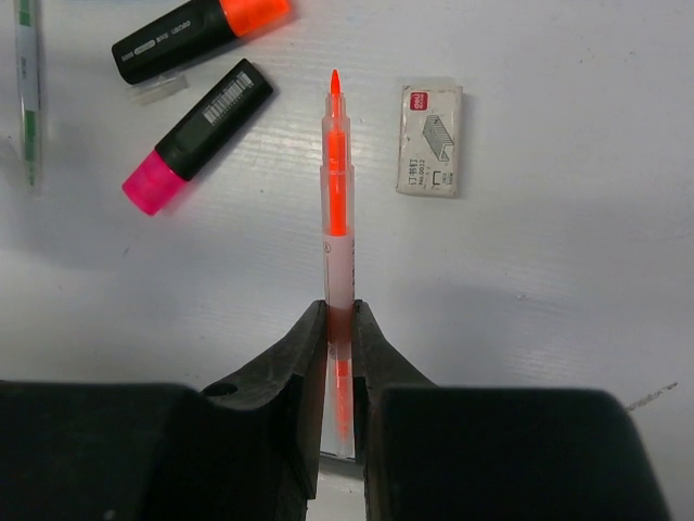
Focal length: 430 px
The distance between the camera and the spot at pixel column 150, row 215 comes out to 10 inches.
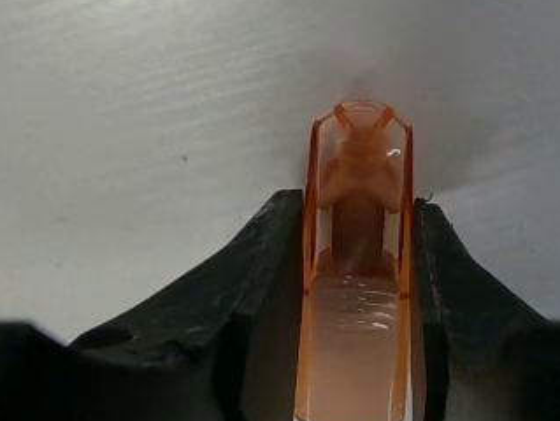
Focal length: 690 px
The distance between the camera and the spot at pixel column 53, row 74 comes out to 6 inches.
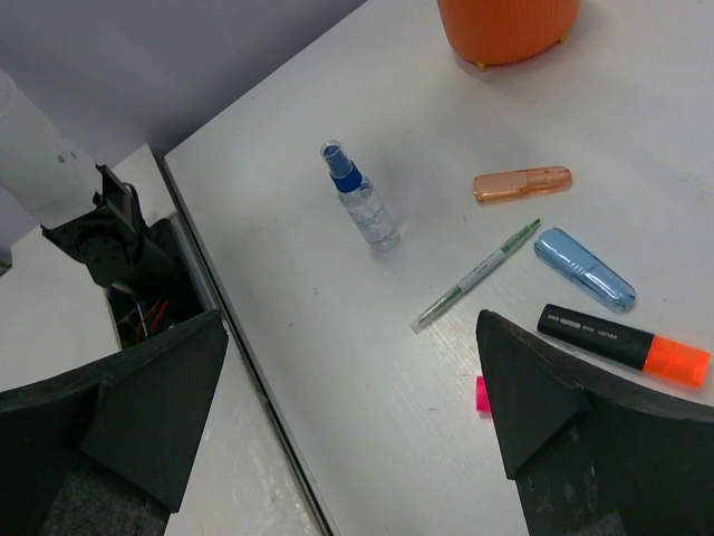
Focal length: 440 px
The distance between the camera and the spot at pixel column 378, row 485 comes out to 13 inches.
